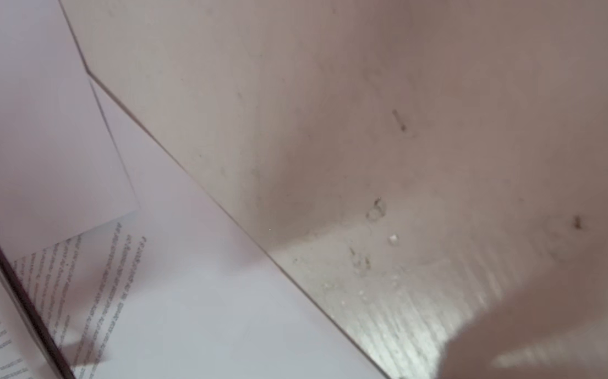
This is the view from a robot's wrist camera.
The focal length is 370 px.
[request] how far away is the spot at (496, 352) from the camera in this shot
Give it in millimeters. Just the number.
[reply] 89
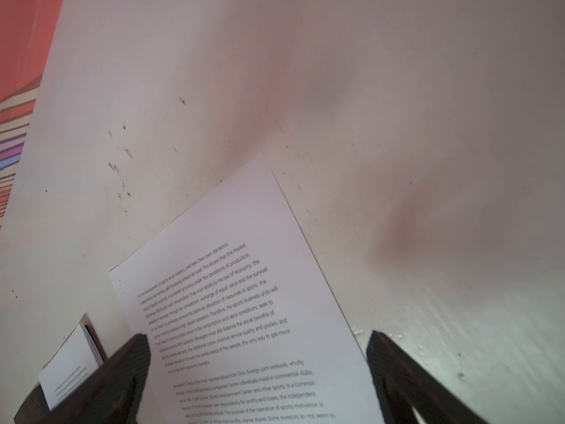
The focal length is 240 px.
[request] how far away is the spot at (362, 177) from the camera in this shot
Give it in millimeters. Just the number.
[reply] 125
